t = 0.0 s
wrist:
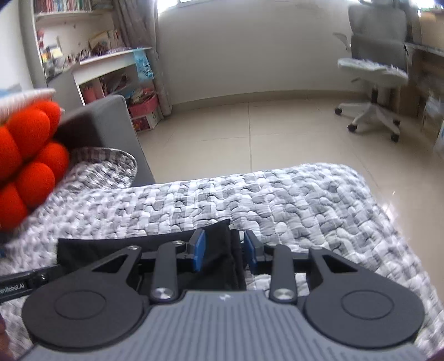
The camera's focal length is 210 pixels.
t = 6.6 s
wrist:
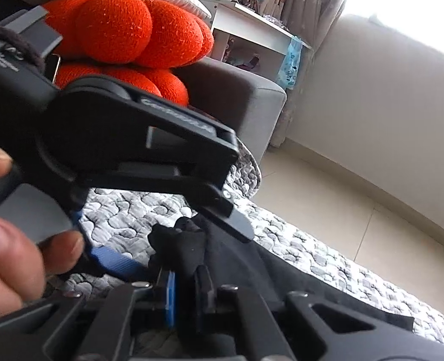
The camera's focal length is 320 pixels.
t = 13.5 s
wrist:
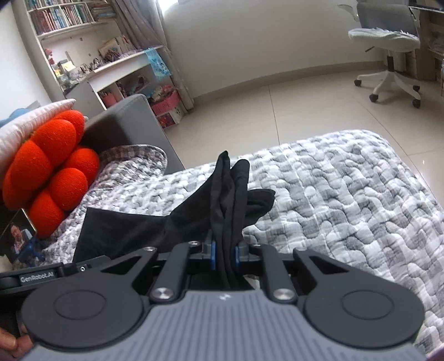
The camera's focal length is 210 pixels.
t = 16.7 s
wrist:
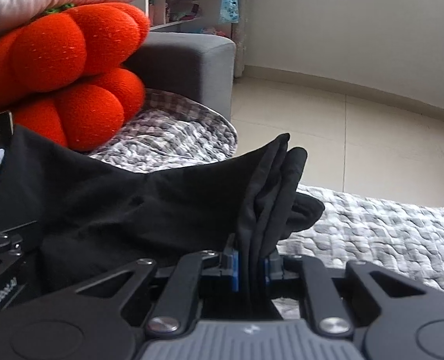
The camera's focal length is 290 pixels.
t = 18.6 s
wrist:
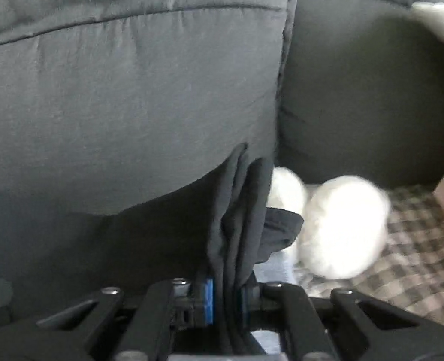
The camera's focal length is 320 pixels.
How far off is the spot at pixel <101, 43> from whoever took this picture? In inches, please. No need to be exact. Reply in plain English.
Roughly 12 inches.
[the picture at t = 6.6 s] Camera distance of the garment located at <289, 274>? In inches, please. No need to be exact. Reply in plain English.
It's 11 inches away.
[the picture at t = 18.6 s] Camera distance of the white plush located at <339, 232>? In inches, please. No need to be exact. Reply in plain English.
It's roughly 11 inches from the lens.
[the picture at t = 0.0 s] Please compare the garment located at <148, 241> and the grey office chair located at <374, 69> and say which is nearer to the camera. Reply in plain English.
Looks like the garment.
